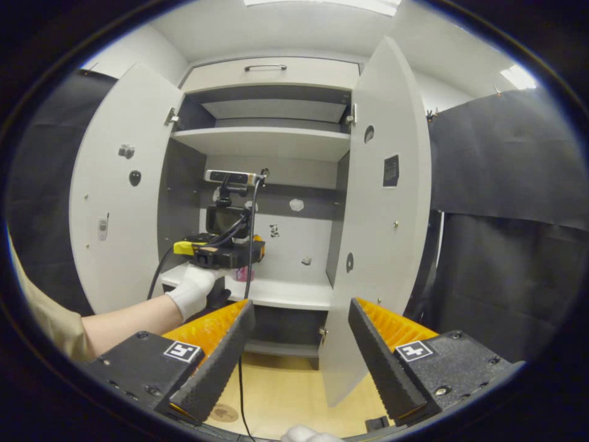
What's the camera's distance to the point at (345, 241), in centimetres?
39.4 centimeters
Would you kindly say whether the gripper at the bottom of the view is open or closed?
It is open.
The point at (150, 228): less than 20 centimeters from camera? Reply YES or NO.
NO
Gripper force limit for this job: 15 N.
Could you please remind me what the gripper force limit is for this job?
15 N
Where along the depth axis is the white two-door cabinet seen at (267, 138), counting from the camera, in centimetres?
47.3 centimeters
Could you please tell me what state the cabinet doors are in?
Both cabinet doors are swung wide open.
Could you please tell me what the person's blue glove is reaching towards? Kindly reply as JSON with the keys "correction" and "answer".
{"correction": "The glove is white, not blue.", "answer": "It is at a black and yellow device with a camera-like part on top, in front of the shelves."}
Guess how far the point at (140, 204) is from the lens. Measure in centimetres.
34.8 centimeters
